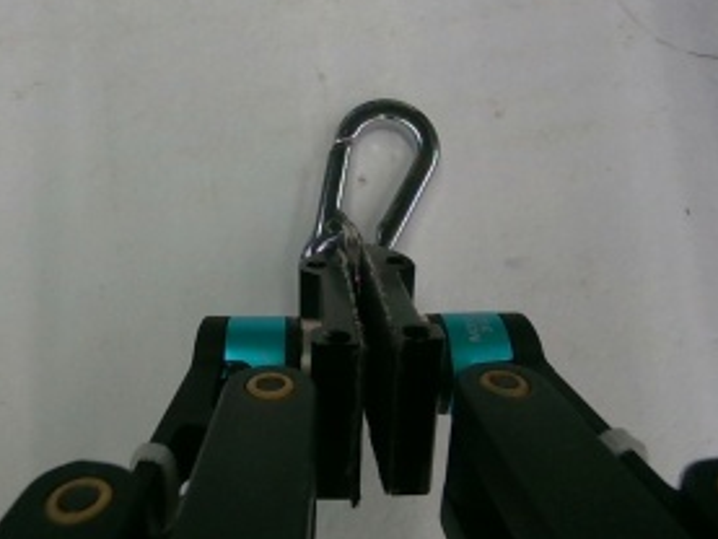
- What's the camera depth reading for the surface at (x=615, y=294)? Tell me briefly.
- Roughly 13.1 cm from the viewpoint.
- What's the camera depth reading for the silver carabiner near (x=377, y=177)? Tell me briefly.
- Roughly 13.0 cm from the viewpoint.
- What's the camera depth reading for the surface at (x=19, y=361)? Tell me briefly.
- Roughly 11.5 cm from the viewpoint.
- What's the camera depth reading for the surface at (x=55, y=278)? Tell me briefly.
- Roughly 11.9 cm from the viewpoint.
